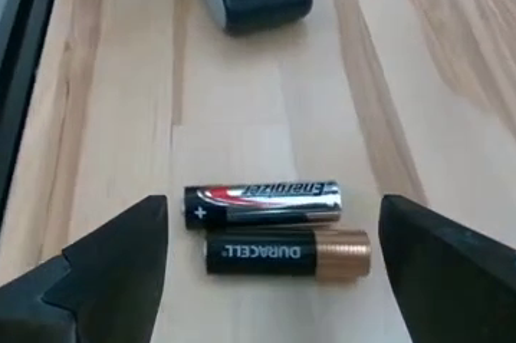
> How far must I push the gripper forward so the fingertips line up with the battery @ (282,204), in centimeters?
3.3
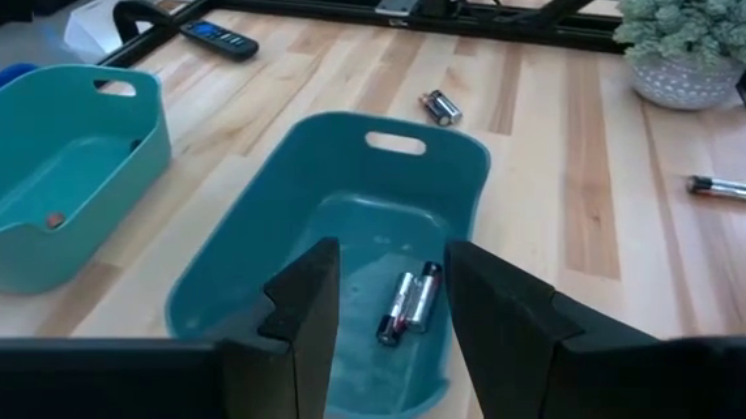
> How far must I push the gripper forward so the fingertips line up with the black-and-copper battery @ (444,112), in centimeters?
34.3
